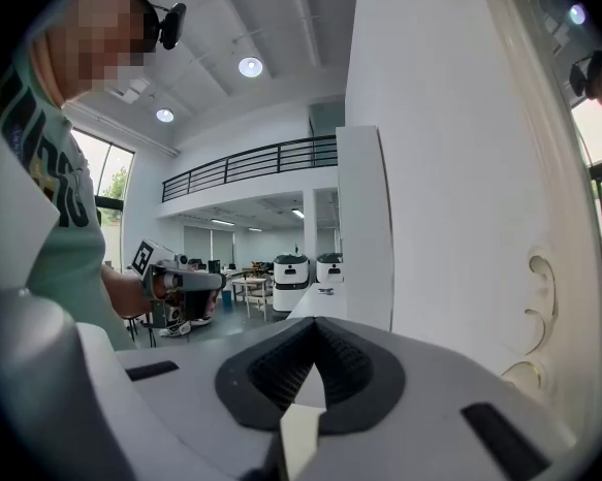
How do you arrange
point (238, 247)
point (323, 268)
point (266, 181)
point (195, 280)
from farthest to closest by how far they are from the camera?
point (238, 247)
point (266, 181)
point (323, 268)
point (195, 280)

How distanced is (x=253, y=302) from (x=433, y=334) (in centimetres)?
370.0

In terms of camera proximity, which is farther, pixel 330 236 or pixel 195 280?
pixel 330 236

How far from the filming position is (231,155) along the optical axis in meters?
3.885

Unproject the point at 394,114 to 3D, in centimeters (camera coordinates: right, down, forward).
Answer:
(39.9, -55.8, 49.9)

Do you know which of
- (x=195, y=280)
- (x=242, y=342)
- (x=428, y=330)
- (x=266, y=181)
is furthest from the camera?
(x=266, y=181)

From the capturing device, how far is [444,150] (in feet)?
0.875

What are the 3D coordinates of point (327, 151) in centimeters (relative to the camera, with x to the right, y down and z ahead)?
(59.0, -204.6, 324.6)

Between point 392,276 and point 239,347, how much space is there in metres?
0.823

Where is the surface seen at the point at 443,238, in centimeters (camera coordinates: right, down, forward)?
(38.0, -0.5, 32.3)

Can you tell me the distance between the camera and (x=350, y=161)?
30.92 inches

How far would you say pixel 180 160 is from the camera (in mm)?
4441

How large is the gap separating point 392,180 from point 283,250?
6.138 metres

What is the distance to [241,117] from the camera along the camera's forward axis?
3853 mm

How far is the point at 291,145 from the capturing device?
3471 millimetres

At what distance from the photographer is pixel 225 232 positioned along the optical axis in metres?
6.855

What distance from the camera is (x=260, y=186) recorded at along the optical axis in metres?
3.469

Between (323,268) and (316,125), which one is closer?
(323,268)

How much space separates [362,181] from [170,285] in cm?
86.9

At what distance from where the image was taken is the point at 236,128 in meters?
3.880

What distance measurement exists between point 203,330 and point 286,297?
147.7 cm

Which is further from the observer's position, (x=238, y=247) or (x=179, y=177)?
(x=238, y=247)

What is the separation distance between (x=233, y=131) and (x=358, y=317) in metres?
5.325
